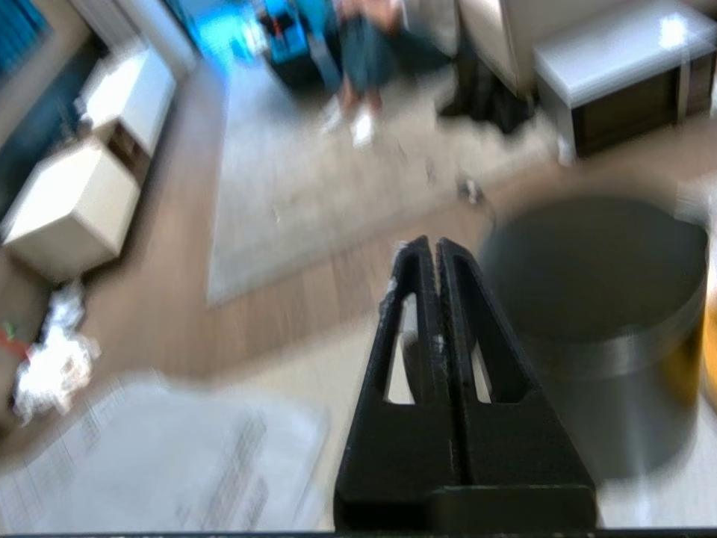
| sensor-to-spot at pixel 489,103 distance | 1.96 m |
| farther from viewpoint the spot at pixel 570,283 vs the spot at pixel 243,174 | the spot at pixel 243,174 |
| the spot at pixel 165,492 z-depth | 0.49 m |
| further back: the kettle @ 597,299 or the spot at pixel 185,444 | the spot at pixel 185,444 |
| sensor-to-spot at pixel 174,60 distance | 4.02 m |
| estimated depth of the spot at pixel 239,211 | 2.42 m |
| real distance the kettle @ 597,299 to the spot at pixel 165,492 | 0.46 m |
